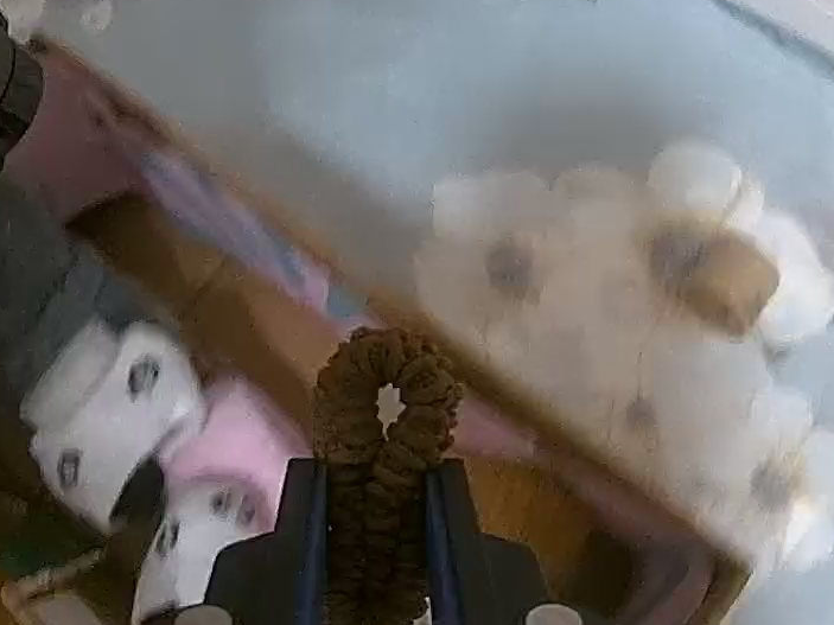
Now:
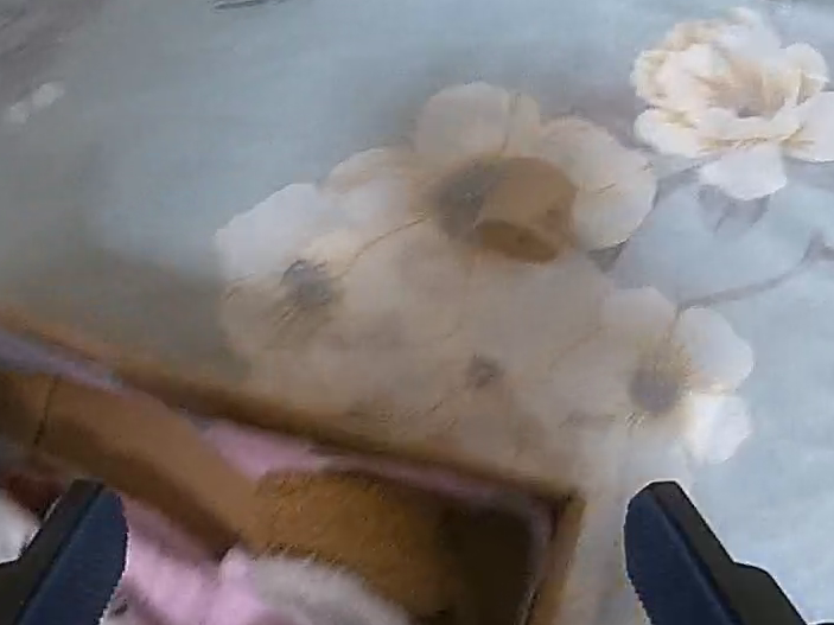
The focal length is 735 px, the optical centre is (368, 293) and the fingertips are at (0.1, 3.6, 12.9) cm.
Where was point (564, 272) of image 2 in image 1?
[737, 353]
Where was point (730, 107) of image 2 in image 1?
out of view
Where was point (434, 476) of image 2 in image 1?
[612, 497]
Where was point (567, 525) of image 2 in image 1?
[734, 591]
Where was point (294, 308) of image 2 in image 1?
[490, 286]
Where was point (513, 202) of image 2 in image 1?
[726, 274]
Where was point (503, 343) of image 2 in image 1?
[668, 394]
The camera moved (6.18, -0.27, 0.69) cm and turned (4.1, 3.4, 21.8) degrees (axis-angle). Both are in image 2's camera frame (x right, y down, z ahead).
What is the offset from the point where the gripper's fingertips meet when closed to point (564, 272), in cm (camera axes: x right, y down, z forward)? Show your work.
Match in image 1: (737, 353)
Lens distortion: too large to triangulate
Depth by eye ≈ 27.4 cm
Right of the camera ≈ 7.5 cm
Down from the camera ≈ -0.8 cm
Offset = (right, down, depth) - fingertips = (7.5, -0.8, 27.4) - (0.1, 3.6, 12.9) = (7.4, -4.4, 14.5) cm
If I closed now, would that point be between the fingertips? no
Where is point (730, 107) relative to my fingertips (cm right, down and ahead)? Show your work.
Match in image 1: out of view, so can't triangulate
Depth by eye ≈ 27.9 cm
Right of the camera ≈ 15.4 cm
Down from the camera ≈ -7.9 cm
Offset = (right, down, depth) - fingertips = (15.4, -7.9, 27.9) - (0.1, 3.6, 12.9) = (15.3, -11.5, 15.0) cm
If I closed now, would that point be between the fingertips? no
